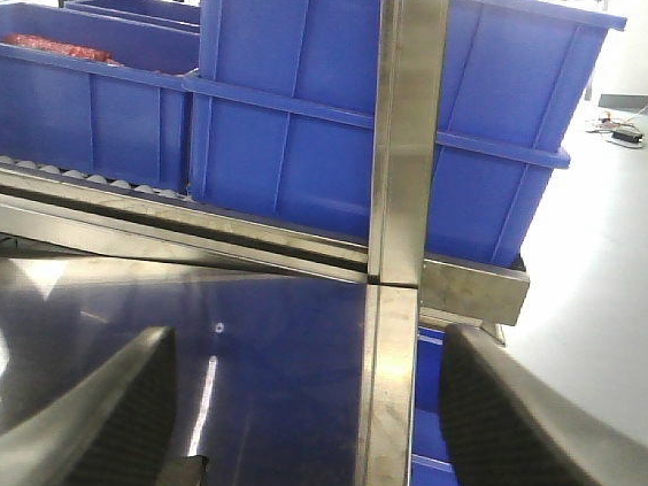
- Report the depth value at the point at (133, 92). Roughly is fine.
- I'd say 0.77 metres.
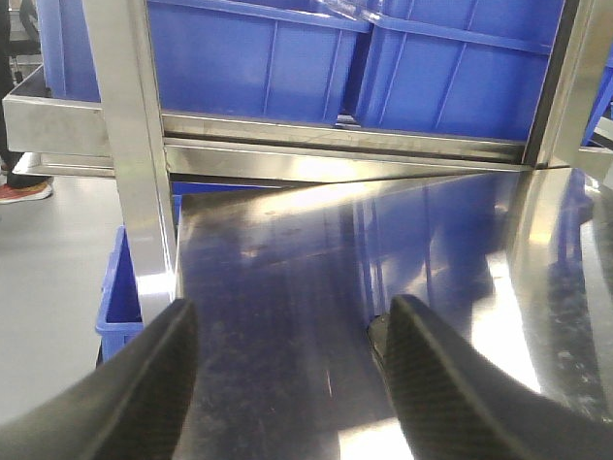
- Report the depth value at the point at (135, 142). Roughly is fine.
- I'd say 0.60 metres.
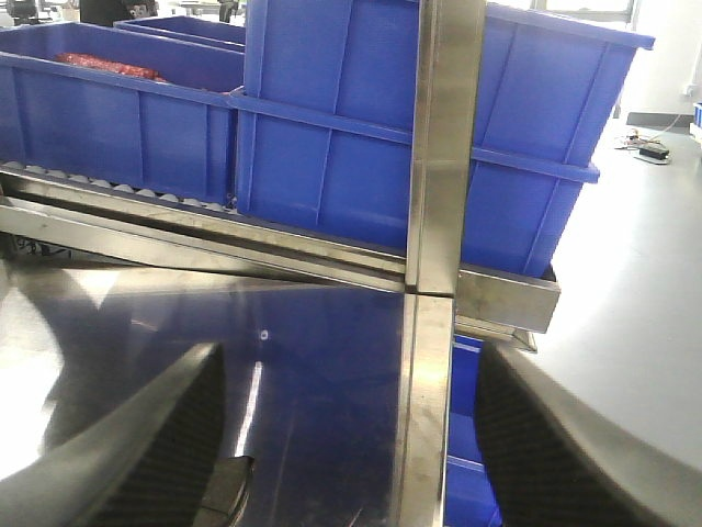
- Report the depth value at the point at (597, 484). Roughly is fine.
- I'd say 0.07 metres.
